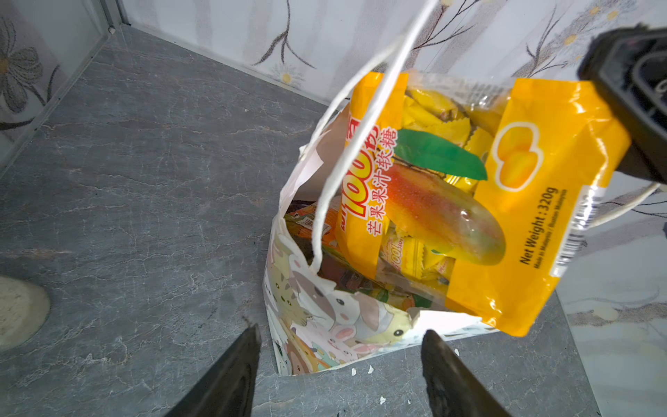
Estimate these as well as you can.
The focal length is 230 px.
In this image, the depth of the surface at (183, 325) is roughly 28.8 centimeters.
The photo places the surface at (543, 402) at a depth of 47.9 centimeters.
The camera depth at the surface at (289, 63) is 51.4 centimeters.
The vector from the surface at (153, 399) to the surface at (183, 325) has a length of 6.9 centimeters.
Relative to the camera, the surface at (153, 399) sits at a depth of 25.3 centimeters.
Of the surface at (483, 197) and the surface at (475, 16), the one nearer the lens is the surface at (483, 197).
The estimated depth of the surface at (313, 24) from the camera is 45.4 centimeters.
